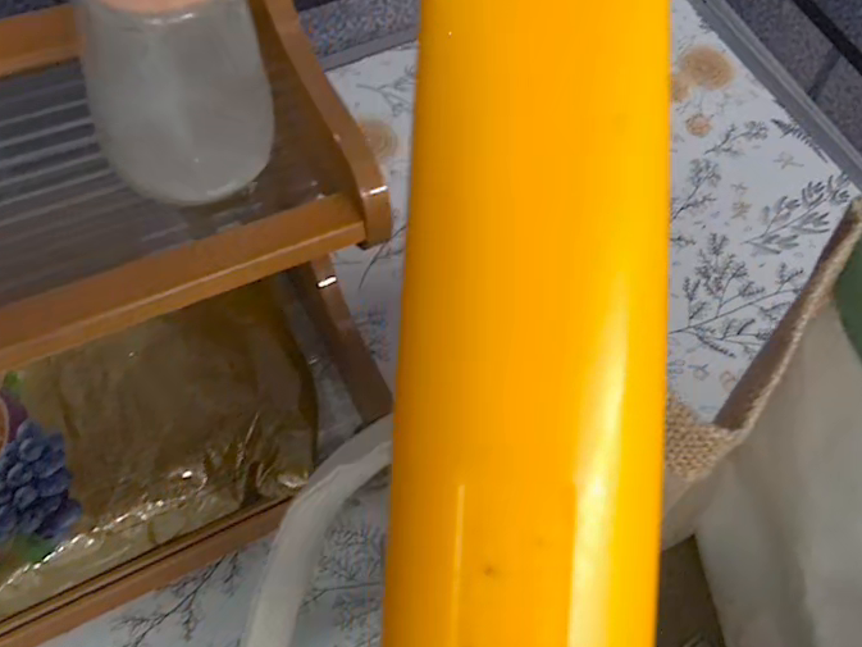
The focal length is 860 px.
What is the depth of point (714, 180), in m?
0.596
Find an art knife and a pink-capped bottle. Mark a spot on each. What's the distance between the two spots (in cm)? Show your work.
Art knife: pixel (528, 422), depth ~ 8.0 cm
Pink-capped bottle: pixel (168, 33), depth ~ 26.9 cm
Gap in the image plane ~ 15.1 cm
Depth gap = 26.9 - 8.0 = 18.9 cm
Distance = sqrt(gap in the image plane**2 + depth gap**2) = sqrt(15.1**2 + 18.9**2) = 24.2 cm
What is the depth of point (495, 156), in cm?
8.3
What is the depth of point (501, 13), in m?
0.085
